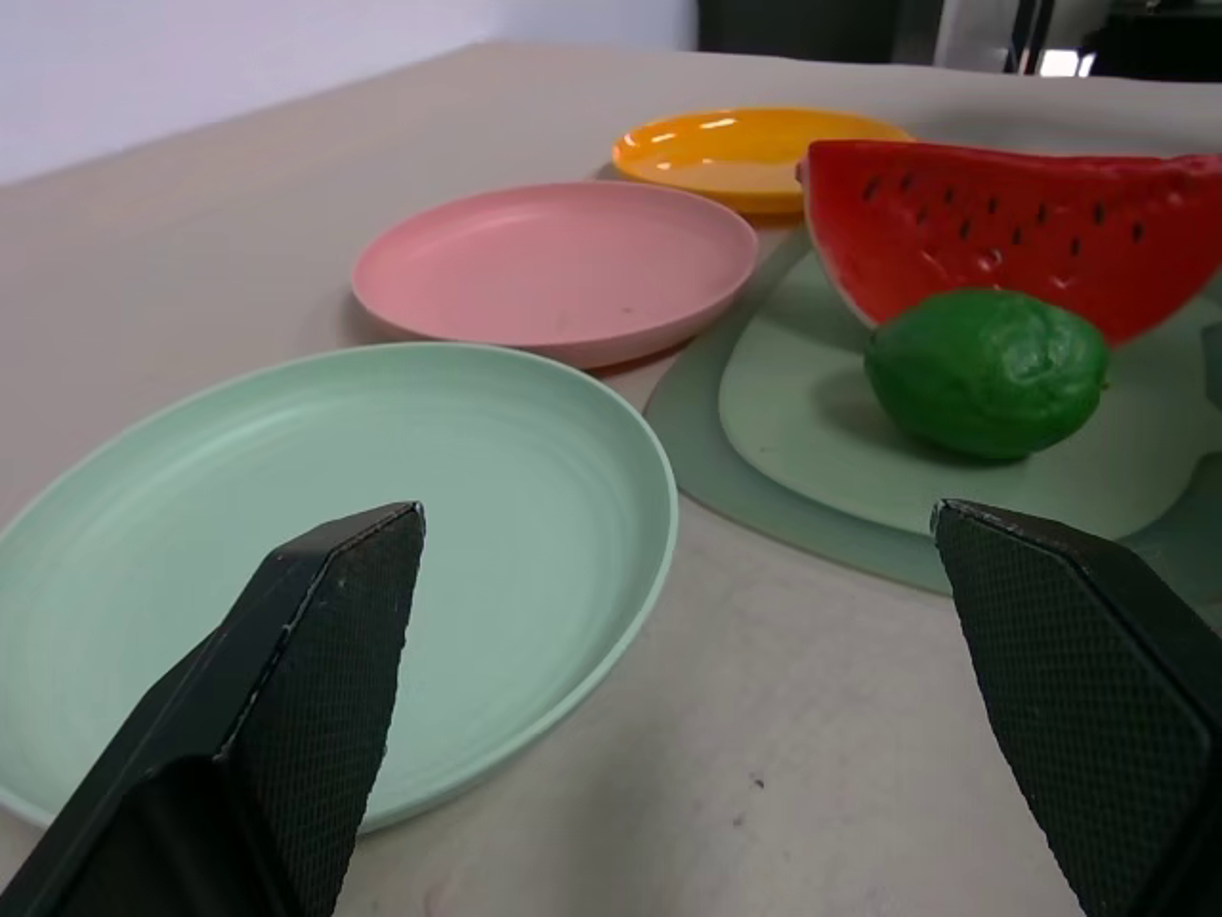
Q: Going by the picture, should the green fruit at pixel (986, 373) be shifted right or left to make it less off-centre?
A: Left.
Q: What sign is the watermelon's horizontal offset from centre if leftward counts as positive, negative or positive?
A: Negative.
